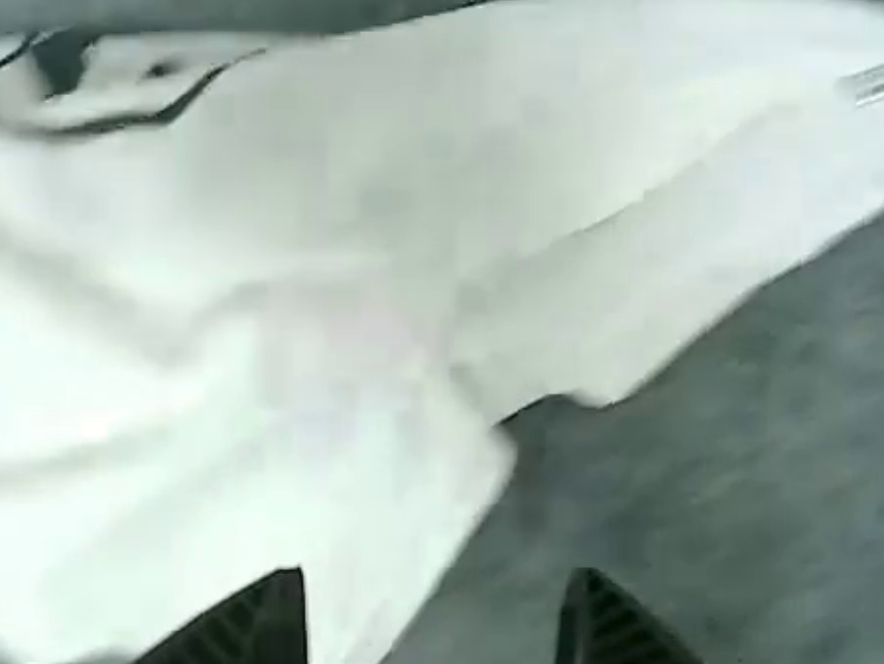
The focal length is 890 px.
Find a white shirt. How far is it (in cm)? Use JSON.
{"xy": [223, 304], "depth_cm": 24.9}
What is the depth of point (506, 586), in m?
0.25
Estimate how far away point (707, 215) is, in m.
0.23
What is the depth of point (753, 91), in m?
0.23
